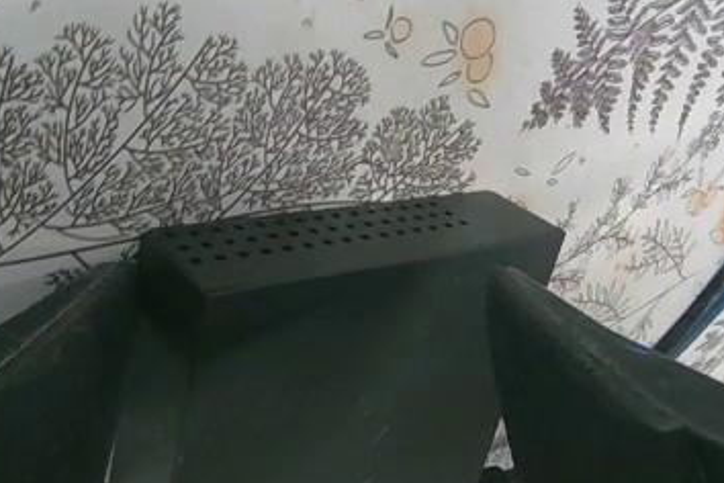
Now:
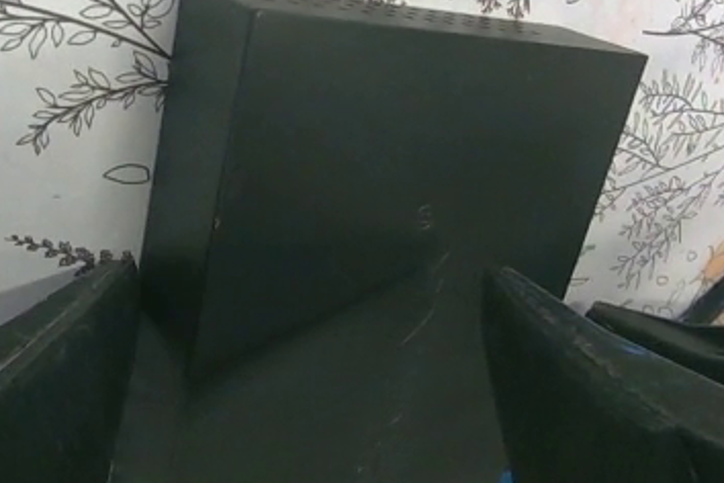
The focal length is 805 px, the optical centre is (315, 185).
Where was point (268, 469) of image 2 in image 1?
out of view
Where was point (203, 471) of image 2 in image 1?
out of view
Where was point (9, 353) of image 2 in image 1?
on the gripper
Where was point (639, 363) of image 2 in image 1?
on the gripper
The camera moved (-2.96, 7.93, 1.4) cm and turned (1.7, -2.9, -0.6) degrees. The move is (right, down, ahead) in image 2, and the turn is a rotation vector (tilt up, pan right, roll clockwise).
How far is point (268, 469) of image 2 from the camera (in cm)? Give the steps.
Match in image 1: out of view, so can't triangulate
Depth by eye ≈ 15.7 cm
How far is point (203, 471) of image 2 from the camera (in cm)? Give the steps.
Match in image 1: out of view, so can't triangulate
Depth by eye ≈ 14.8 cm
